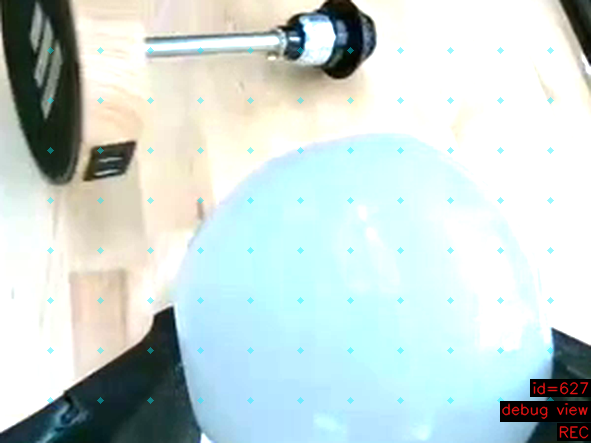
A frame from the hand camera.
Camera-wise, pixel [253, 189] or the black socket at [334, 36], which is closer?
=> pixel [253, 189]
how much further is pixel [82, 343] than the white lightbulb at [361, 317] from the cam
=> 10.1 inches
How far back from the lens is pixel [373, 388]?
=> 3.2 inches
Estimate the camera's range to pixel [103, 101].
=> 11.1 inches
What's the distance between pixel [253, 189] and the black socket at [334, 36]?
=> 13.6 inches
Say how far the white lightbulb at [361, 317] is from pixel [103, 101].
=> 9.0 inches
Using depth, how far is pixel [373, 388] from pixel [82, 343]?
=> 11.3 inches
